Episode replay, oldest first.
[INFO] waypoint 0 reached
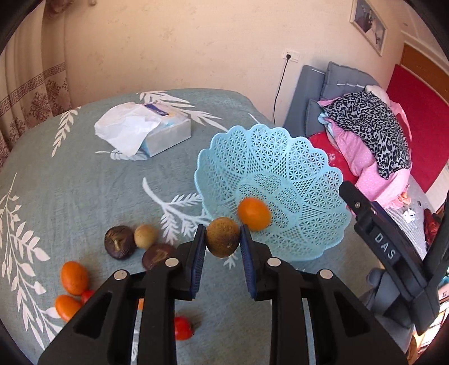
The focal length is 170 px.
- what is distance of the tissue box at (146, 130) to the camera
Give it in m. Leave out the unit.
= 0.23
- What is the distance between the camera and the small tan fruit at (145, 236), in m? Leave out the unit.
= 0.17
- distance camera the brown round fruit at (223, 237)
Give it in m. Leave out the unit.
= 0.11
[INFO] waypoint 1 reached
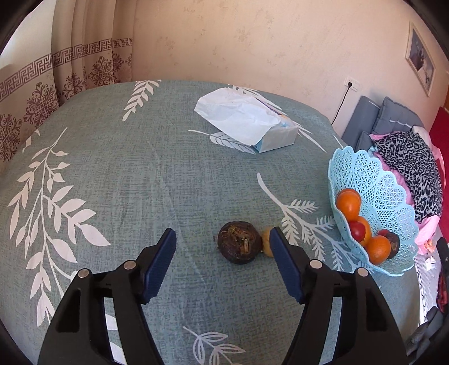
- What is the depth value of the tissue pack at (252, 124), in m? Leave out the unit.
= 0.23
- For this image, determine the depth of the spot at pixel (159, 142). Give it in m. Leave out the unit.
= 0.23
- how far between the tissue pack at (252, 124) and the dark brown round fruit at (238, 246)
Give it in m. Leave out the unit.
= 0.17
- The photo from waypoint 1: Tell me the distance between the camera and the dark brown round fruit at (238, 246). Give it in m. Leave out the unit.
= 0.14
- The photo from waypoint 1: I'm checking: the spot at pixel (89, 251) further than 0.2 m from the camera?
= No.
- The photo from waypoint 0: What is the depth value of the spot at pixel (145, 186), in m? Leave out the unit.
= 0.23
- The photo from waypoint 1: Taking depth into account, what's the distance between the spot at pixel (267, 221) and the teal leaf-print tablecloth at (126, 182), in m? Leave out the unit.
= 0.17
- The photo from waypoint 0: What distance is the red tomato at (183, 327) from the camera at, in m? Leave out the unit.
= 0.11
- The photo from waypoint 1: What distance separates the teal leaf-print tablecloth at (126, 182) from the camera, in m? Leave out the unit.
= 0.18
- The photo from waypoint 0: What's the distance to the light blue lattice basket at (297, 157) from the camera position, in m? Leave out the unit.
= 0.27
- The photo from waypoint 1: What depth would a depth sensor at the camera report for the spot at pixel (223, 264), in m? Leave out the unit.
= 0.15
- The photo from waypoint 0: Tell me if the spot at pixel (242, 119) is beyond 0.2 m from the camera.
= Yes.
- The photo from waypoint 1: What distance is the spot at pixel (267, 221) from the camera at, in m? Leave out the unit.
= 0.18
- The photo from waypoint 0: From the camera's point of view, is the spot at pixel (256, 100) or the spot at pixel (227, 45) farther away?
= spot at pixel (256, 100)
